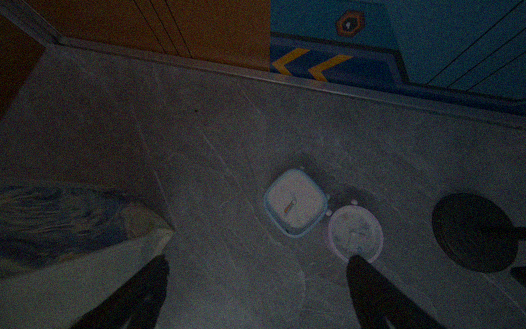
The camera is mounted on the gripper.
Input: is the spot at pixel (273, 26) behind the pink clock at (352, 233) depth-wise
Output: yes
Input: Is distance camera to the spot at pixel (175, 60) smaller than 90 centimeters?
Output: yes
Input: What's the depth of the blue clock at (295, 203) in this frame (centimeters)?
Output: 30.2
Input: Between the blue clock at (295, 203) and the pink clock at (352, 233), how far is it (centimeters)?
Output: 10.1
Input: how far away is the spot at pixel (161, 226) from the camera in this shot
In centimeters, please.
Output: 32.5
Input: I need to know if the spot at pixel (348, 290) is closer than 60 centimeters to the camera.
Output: yes
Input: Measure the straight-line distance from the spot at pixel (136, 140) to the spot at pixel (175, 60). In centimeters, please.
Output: 20.4
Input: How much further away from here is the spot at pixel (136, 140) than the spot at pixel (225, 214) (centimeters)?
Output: 5.3
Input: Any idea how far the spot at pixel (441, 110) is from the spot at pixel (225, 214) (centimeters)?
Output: 46.9
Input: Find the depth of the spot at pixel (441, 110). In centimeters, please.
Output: 37.0
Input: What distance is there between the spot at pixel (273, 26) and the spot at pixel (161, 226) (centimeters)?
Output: 39.6
